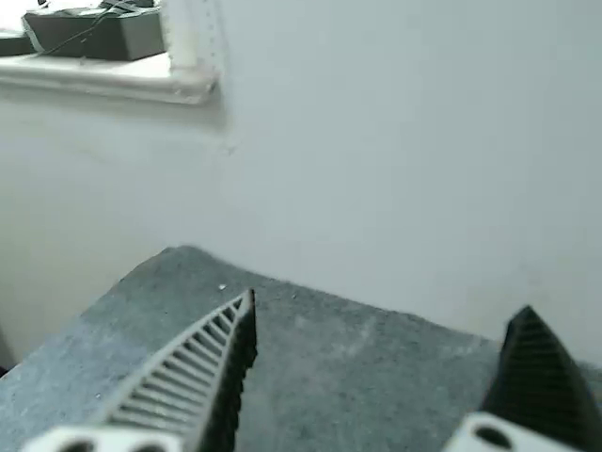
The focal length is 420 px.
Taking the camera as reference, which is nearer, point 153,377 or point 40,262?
point 153,377

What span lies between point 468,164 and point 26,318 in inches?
45.31

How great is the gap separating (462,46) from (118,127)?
1.558ft

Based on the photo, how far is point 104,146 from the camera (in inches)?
25.91

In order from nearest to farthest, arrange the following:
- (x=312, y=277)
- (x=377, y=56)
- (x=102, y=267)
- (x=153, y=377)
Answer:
(x=153, y=377), (x=377, y=56), (x=312, y=277), (x=102, y=267)

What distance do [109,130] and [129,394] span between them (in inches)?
24.89

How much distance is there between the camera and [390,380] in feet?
1.434

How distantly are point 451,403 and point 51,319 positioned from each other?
0.991m

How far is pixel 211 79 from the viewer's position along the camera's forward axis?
512 millimetres

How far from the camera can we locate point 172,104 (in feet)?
1.842

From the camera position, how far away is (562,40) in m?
0.355

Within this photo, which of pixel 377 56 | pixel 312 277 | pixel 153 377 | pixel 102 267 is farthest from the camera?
pixel 102 267

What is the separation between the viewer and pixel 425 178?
0.471 meters

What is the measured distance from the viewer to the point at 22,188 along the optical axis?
0.817 m

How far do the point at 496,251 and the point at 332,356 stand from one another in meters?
0.217

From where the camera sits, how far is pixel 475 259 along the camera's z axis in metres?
0.495

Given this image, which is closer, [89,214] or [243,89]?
[243,89]

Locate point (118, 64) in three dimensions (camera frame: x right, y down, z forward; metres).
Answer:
(-0.255, -0.229, 0.594)

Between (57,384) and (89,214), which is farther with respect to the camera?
(89,214)

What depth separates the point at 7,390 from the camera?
1.410 feet

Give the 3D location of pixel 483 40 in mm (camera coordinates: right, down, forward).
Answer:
(163, -168, 379)

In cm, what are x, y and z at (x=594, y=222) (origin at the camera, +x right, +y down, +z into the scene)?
(28.9, -0.6, 42.0)

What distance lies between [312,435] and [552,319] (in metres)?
0.307
